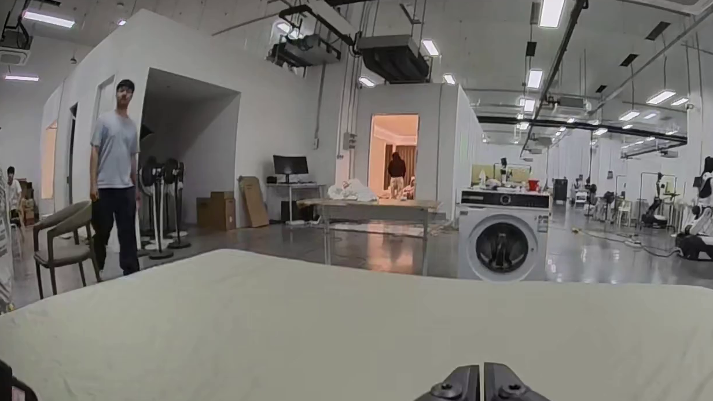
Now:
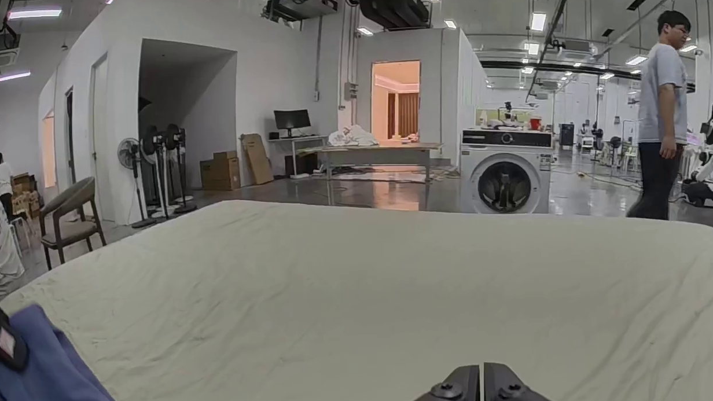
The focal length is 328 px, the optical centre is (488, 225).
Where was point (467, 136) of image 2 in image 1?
[466, 197]
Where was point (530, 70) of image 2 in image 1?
[525, 126]
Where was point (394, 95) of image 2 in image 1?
[392, 146]
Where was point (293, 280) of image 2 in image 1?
[298, 349]
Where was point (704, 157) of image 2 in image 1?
[697, 210]
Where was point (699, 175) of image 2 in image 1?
[693, 229]
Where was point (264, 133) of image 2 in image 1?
[262, 177]
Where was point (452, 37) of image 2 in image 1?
[450, 93]
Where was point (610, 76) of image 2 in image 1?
[603, 131]
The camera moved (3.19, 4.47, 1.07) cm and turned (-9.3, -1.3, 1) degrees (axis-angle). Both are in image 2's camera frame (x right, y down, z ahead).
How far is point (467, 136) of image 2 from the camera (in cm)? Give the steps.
Match in image 1: (466, 197)
Lens distortion: small
Without the rotation = (466, 197) rotated by (9.3, 1.3, -1) degrees = (472, 143)
Disparity in y = 143 - 136 = 7 px, too small to triangulate
Depth by eye ≈ 206.3 cm
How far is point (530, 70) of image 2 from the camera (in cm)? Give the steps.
Match in image 1: (525, 126)
Lens distortion: too large to triangulate
Depth by eye ≈ 753.9 cm
